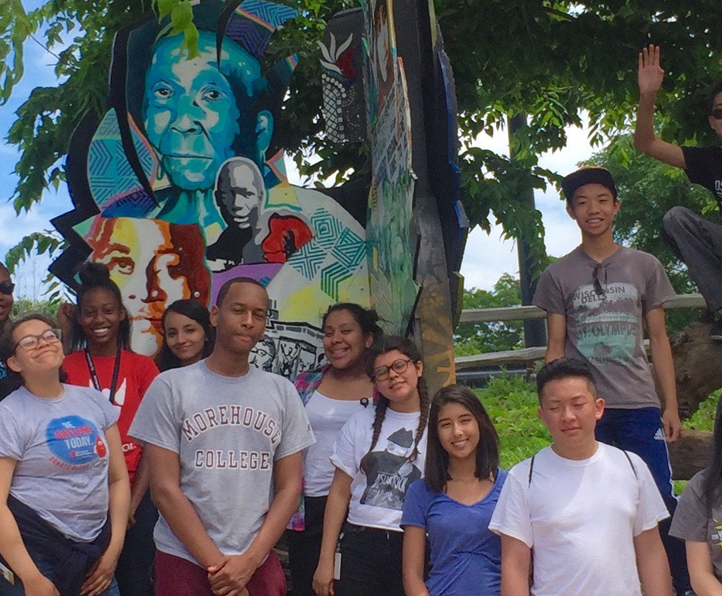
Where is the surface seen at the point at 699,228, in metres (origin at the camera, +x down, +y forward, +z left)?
(-0.34, 6.23, -1.66)

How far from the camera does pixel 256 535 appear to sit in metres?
4.08

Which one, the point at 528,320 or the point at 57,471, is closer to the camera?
the point at 57,471

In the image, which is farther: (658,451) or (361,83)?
(361,83)

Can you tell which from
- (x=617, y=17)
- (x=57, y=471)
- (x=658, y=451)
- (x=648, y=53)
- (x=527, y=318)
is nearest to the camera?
(x=57, y=471)

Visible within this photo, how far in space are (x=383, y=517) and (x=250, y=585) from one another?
2.24ft

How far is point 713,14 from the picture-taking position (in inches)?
314

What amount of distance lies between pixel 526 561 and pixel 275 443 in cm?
89

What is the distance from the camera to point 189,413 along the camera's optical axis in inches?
161

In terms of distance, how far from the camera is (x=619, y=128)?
46.7ft

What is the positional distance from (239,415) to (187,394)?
0.18 m

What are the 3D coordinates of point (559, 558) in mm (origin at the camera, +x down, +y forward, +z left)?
(815, 3955, -622)

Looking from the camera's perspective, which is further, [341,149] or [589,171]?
[341,149]

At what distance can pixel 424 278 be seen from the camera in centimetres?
567

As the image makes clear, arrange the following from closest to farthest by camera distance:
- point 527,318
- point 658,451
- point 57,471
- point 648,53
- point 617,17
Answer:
point 57,471 → point 658,451 → point 648,53 → point 617,17 → point 527,318

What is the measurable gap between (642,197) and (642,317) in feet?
54.7

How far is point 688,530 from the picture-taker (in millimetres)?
4032

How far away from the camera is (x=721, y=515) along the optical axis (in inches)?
158

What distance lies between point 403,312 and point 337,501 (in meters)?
1.48

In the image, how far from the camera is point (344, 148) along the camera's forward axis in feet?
28.4

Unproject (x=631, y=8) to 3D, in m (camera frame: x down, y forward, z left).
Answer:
(-1.77, 7.88, -1.66)

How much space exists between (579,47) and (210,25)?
2.40 metres

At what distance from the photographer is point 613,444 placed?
5.19 m
